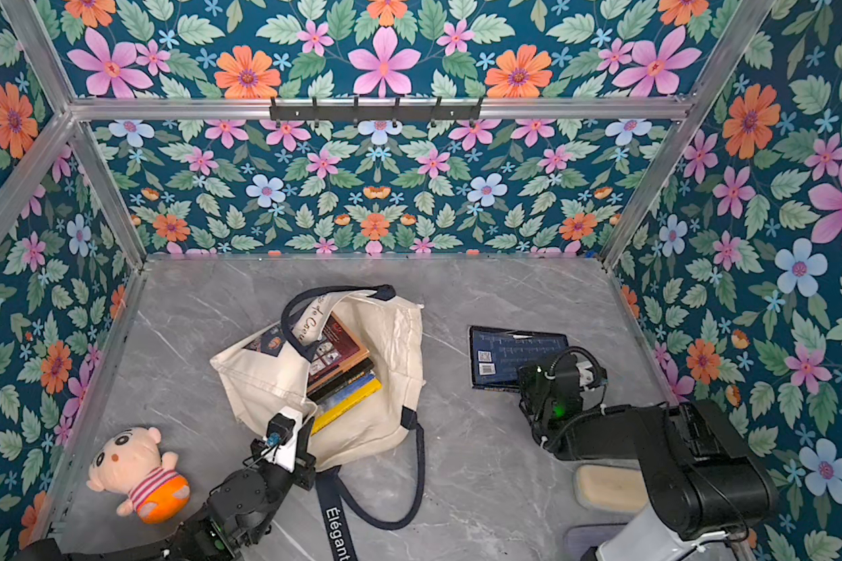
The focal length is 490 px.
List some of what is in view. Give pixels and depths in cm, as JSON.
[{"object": "purple flat pad", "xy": [577, 539], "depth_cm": 78.7}]
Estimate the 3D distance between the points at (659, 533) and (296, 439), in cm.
44.5
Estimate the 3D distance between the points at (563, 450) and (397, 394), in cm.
28.8
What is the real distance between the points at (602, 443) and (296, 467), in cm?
40.6
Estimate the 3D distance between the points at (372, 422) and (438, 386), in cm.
17.5
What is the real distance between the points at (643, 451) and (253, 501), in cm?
44.9
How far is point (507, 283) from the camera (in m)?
1.180
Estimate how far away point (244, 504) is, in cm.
60.9
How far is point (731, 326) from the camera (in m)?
0.893
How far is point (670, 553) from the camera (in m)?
0.543
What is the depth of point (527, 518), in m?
0.844
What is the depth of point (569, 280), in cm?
119.3
